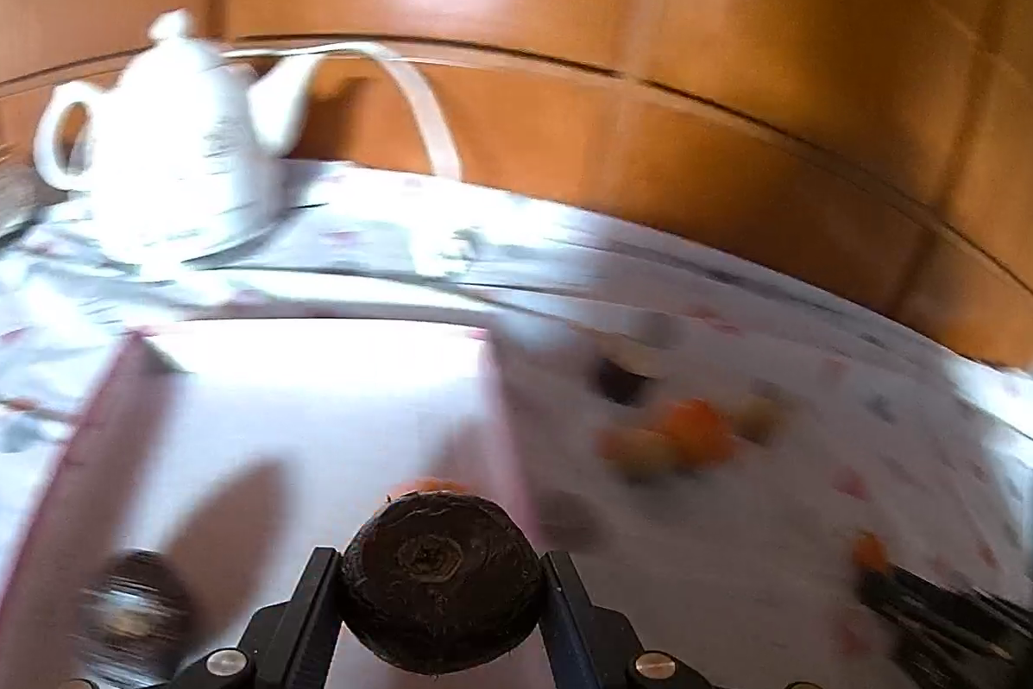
**Question:** If someone behind the camera can't find the white electric kettle, should I say check to the left or right of the dark brown round fruit at 440,573?
Options: left | right
**Answer:** left

**Question:** If the white electric kettle were knocked straight sideways toward the farther of the photo's left and right edges, which edge would it head for, right or left?
Options: left | right
**Answer:** right

**Question:** Would a stick that only spans the distance from the camera to the dark brown round fruit at 440,573 be long enough to touch the white electric kettle from the camera?
Options: yes | no
**Answer:** no

